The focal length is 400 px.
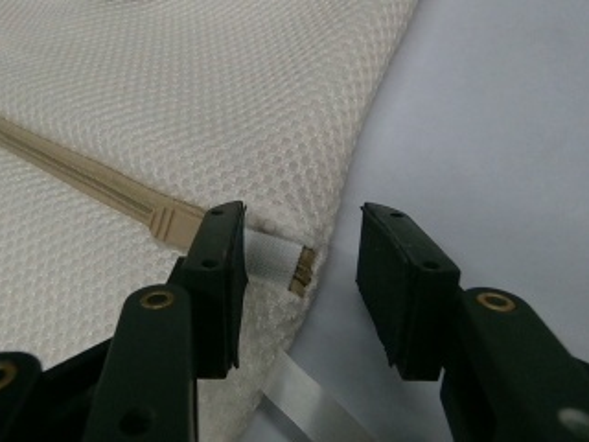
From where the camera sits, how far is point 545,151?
0.412 ft

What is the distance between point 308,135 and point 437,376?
7.1 centimetres

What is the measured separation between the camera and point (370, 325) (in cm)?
11.1

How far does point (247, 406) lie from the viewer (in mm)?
88

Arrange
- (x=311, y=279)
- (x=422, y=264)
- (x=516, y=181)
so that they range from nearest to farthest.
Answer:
1. (x=422, y=264)
2. (x=311, y=279)
3. (x=516, y=181)

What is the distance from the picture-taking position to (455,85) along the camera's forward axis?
141 mm

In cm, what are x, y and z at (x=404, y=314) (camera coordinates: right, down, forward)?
(2.0, 1.7, 7.4)

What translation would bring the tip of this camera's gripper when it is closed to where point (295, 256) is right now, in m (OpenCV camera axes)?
(-0.001, 0.002, -0.013)

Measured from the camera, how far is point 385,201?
0.124 m

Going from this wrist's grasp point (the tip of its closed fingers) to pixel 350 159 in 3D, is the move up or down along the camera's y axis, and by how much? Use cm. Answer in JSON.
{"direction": "up", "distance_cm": 2.5}

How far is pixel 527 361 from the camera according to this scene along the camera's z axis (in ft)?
0.184

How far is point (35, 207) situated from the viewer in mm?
128

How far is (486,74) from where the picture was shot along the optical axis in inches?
5.56

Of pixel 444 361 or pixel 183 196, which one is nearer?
pixel 444 361

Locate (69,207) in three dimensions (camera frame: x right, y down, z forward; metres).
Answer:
(-0.074, -0.005, 0.126)

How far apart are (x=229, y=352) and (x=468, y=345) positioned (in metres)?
0.040

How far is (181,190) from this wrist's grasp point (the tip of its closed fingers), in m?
0.038

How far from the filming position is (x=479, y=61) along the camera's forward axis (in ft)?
0.474

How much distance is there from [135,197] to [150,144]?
0.020 m

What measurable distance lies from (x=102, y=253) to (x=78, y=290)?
0.040 feet

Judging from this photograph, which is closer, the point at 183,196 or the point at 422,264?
the point at 422,264

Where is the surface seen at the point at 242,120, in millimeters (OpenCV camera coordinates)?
(-17, -33, 130)

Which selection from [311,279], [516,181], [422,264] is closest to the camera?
[422,264]

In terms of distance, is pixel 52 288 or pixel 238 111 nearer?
pixel 52 288

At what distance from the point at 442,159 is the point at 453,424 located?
83mm

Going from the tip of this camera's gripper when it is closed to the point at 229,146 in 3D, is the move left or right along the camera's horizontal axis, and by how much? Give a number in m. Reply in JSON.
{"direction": "left", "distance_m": 0.021}
